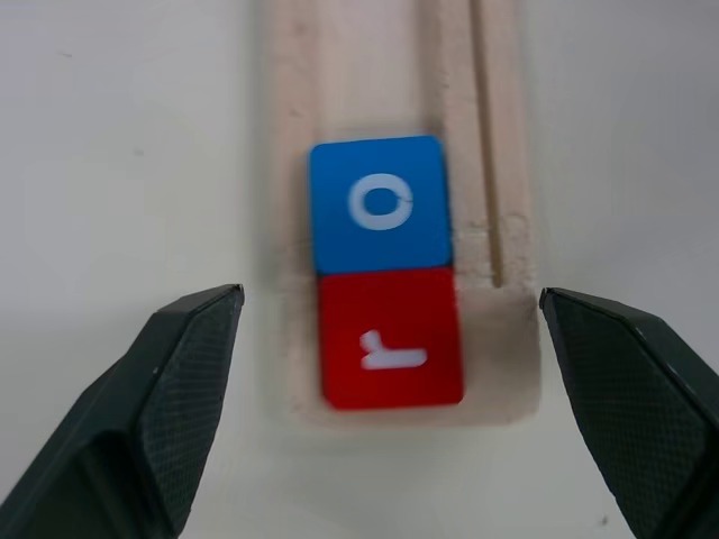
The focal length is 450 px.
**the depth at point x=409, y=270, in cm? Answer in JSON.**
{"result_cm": 10.1}

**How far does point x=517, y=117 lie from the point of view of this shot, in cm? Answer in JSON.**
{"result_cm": 10.7}

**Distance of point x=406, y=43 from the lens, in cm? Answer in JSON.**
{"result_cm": 11.7}

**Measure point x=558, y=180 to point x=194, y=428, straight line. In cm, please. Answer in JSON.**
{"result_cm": 10.3}

